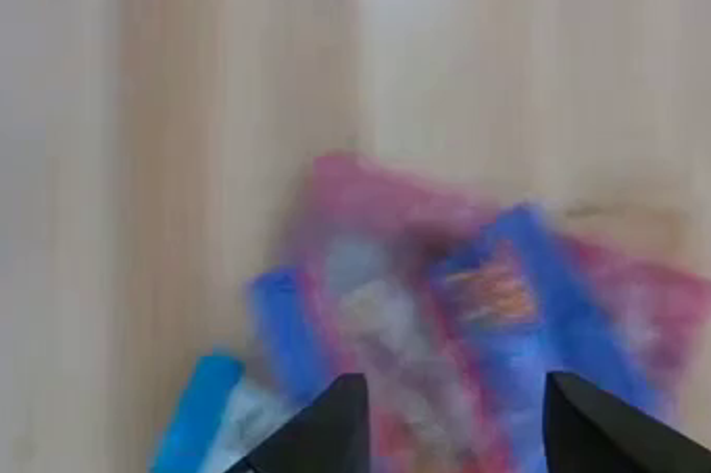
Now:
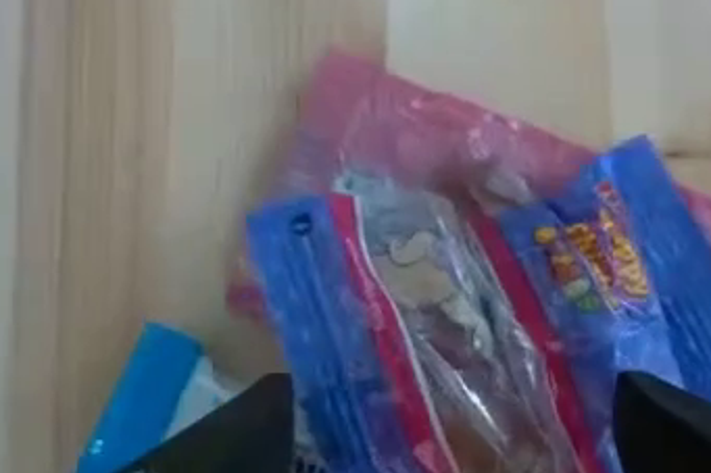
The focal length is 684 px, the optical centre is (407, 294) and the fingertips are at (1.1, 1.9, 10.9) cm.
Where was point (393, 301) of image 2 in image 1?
[343, 334]
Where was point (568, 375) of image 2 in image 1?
[474, 376]
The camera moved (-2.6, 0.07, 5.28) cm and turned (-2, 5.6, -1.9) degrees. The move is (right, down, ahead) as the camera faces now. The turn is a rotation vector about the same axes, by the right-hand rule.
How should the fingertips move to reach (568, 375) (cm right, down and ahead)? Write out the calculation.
In image 1: (474, 376)
Lens distortion: small
Corrected for the turn = (474, 376) rotated by (2, -5.6, 1.9) degrees = (404, 353)
Parallax in x = 404 - 568 = -164 px
Pixels from centre = 404 - 407 = -3 px
Depth = (focal length * move right - pixels from centre * move ahead) / parallax = (684 * (-2.6) - (-3) * 5.28) / (-164) = (-1778.4 - (-15.84)) / (-164) = -1762.56 / (-164) = 10.7 cm
Right of the camera = (x - centre x) * depth / focal length = (568 - 407) * 10.7 / 684 = 2.5 cm
Down from the camera = (y - centre y) * depth / focal length = (375 - 294) * 10.7 / 684 = 1.3 cm
From the fingertips = (right, down, depth) - fingertips = (2.5, 1.3, 10.7) - (1.1, 1.9, 10.9) = (1.4, -0.6, -0.2) cm
Between the fingers? yes
